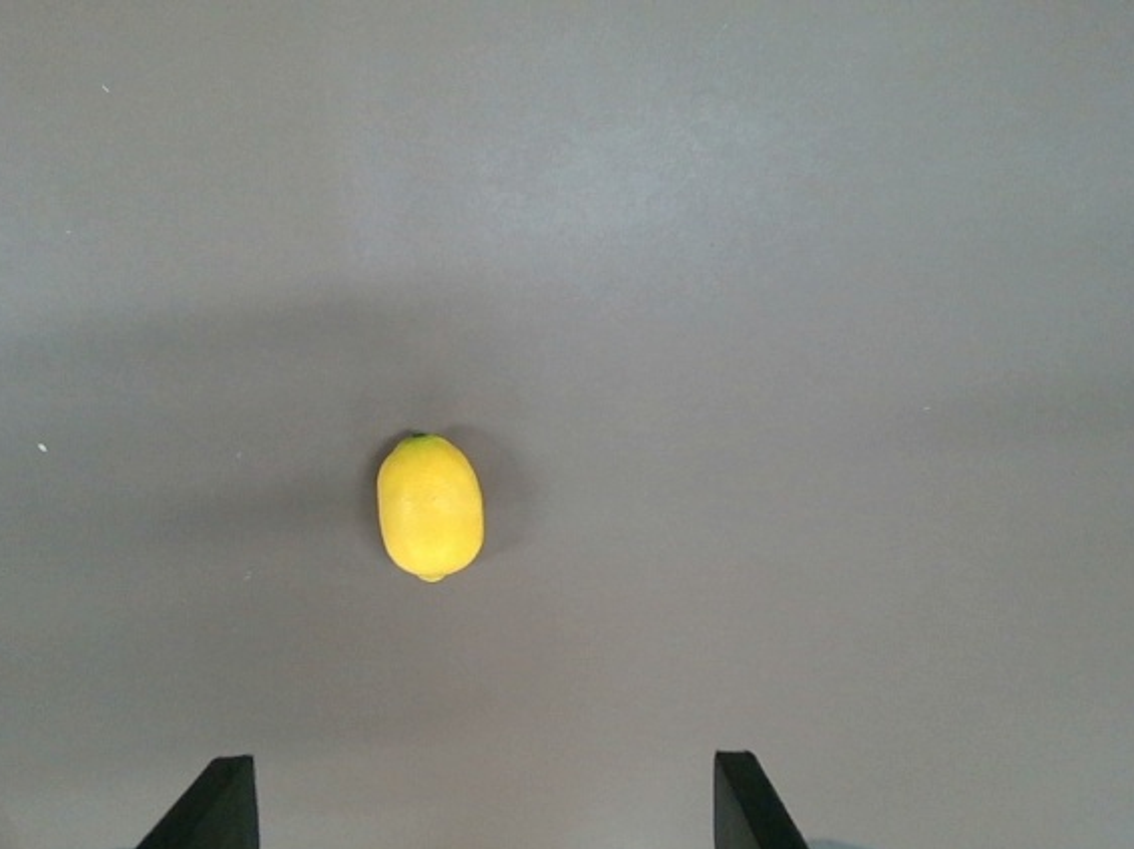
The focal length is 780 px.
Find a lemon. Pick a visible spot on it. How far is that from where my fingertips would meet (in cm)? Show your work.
Where the fingertips would meet: at (485, 767), depth ≈ 16.4 cm
Lemon: at (426, 482), depth ≈ 44.8 cm
Ahead = object depth − fingertip depth = 44.8 − 16.4 = 28.4 cm
Right of the fingertips ≈ -5.3 cm
Down from the fingertips ≈ -6.1 cm
Distance = √(ahead² + right² + down²) = √(28.4² + (-5.3)² + (-6.1)²) = 29.5 cm
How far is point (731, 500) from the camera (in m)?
0.52
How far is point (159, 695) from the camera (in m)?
0.54
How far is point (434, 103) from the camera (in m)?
0.44
